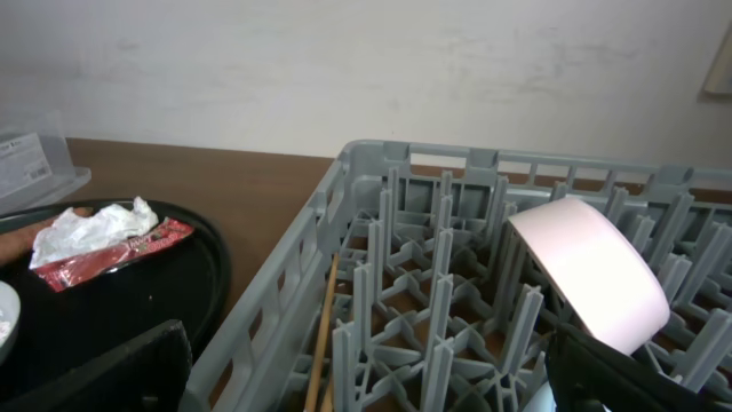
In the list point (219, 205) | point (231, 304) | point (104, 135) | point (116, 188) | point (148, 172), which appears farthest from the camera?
point (104, 135)

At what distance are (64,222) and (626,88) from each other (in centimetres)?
74.9

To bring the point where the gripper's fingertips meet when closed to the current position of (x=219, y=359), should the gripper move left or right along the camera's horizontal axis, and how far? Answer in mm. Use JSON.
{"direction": "left", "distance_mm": 68}

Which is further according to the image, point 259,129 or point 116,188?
point 259,129

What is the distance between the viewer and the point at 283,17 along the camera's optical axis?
0.56m

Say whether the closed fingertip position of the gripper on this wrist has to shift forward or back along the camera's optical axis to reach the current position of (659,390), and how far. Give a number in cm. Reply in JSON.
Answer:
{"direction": "back", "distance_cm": 3.5}

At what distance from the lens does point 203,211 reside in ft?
1.62

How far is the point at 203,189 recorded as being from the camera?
54.8cm

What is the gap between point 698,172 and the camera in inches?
14.90

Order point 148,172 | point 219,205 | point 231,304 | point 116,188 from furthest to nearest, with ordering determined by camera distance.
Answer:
point 148,172
point 116,188
point 219,205
point 231,304

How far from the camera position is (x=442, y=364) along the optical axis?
195mm

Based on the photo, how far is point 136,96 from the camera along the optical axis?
667mm

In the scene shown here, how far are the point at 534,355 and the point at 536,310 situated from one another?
8.1 centimetres

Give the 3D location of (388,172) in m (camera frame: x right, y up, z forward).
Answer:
(0.029, 0.037, 0.422)

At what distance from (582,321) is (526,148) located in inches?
17.05

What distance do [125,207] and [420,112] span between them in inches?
17.24

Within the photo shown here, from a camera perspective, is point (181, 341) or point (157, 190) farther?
point (157, 190)

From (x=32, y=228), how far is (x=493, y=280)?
49.2cm

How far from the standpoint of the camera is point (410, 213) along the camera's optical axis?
17.66 inches

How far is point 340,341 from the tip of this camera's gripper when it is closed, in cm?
11.5

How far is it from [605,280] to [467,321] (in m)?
0.13

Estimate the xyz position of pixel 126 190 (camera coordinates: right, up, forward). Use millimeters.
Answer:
(-347, 21, 541)

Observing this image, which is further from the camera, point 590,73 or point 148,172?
point 148,172

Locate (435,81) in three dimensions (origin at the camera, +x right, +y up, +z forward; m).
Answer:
(0.111, 0.188, 0.568)

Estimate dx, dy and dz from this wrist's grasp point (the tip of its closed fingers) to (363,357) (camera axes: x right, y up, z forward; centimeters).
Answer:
(0.0, -8.0, 18.3)

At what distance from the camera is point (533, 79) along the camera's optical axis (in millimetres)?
543

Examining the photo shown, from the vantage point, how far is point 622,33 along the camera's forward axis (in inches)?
19.59
